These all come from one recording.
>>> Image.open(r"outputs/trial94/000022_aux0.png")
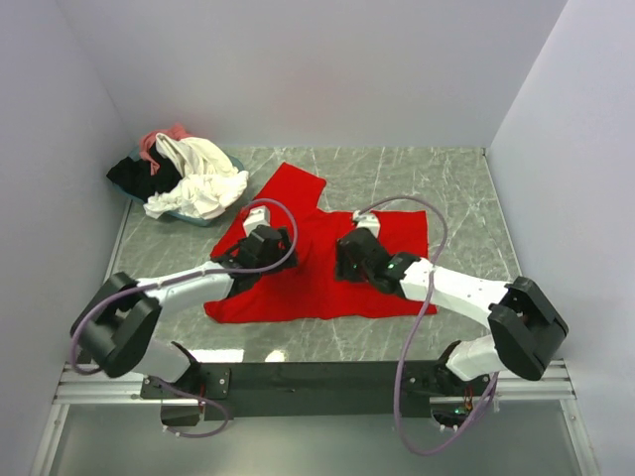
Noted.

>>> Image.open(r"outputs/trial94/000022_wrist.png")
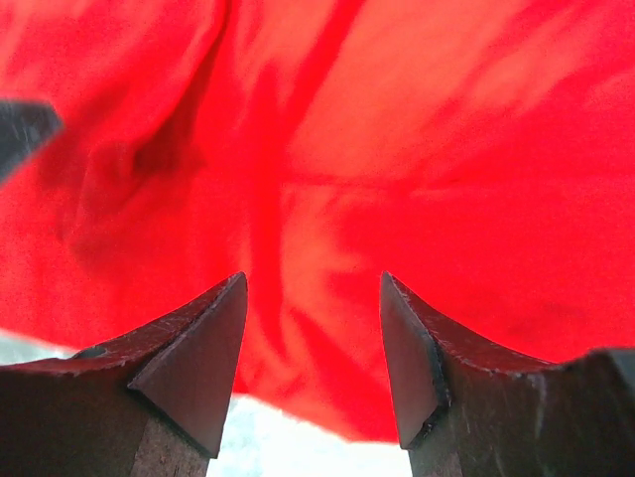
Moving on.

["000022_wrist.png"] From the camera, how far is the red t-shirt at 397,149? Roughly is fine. 19 cm.
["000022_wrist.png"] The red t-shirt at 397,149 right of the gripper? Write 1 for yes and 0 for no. 1
